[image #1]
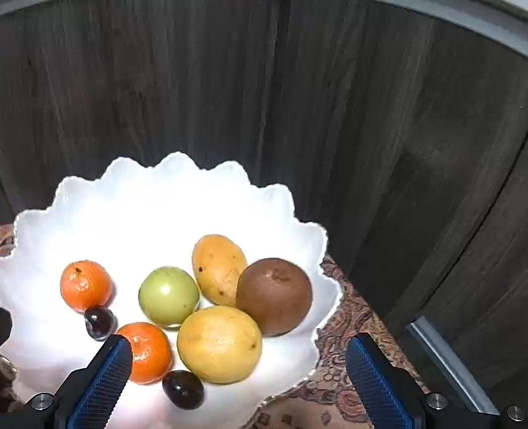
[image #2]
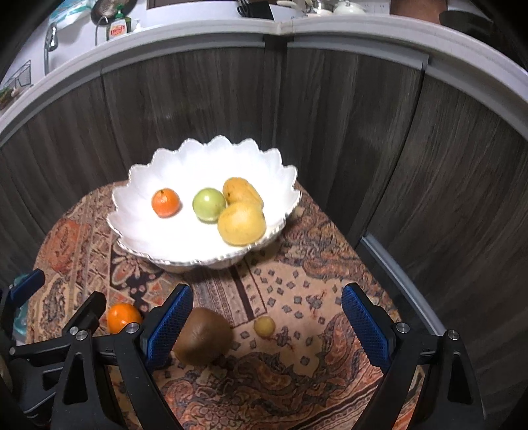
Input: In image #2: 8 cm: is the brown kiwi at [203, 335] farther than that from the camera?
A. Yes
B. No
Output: A
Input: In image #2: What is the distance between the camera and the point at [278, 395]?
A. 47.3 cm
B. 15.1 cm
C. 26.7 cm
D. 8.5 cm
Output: B
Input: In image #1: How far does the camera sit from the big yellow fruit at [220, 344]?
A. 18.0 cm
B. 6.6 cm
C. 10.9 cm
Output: A
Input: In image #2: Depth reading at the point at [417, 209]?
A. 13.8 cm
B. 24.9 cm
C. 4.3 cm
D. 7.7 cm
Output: B
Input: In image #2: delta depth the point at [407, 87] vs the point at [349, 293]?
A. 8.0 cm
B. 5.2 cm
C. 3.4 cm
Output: A
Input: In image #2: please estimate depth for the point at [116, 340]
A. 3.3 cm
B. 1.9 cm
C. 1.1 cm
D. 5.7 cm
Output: D
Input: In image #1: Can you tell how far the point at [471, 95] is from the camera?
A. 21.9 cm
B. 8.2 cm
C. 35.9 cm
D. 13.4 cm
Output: A
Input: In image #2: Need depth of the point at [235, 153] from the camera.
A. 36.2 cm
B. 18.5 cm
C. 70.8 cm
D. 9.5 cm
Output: A
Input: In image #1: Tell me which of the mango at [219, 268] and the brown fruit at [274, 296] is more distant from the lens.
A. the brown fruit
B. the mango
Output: B
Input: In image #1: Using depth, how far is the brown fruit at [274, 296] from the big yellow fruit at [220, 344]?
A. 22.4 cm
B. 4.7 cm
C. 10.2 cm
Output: B
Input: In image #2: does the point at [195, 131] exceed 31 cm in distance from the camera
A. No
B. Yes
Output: B
